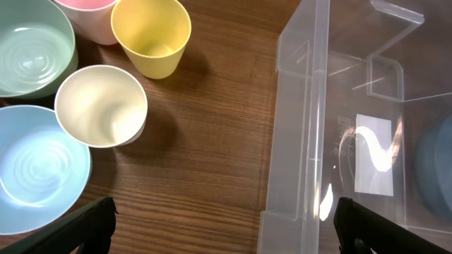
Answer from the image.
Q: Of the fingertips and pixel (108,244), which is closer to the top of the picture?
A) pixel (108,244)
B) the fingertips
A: B
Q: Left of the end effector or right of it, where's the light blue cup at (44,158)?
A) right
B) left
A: B
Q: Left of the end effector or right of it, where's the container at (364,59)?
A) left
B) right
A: B
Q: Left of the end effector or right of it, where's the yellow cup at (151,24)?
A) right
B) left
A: B
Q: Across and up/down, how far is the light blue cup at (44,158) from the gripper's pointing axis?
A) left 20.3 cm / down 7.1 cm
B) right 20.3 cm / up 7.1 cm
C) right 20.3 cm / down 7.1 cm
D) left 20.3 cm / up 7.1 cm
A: A
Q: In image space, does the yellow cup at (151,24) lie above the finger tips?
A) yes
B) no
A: A
